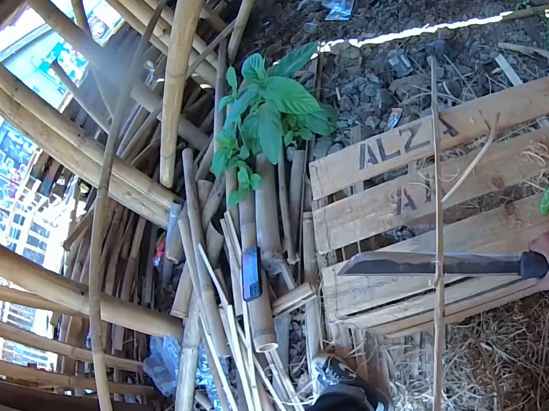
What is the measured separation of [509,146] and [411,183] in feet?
0.632

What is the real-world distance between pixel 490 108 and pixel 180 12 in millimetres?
734

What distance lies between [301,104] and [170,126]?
1.471 feet

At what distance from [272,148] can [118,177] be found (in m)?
0.679

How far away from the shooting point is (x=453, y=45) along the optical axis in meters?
1.216

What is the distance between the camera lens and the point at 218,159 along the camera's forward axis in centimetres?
136.9

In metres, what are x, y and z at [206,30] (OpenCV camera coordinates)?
(-0.561, -1.197, 2.159)

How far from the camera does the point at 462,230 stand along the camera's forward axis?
49.1cm

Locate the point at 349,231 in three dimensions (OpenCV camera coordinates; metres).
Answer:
(0.137, 0.048, 0.618)

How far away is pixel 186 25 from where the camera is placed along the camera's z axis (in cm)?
75.4

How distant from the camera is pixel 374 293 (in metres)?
0.536

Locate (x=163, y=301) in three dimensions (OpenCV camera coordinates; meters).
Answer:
(-0.574, 0.443, 1.594)

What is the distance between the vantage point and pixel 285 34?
79.79 inches

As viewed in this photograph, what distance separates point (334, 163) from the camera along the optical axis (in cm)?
71.0

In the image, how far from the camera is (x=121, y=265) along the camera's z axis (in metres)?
1.578

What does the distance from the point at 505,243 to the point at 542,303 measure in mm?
350

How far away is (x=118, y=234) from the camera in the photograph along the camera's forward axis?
1.561m

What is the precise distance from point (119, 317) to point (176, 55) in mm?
900
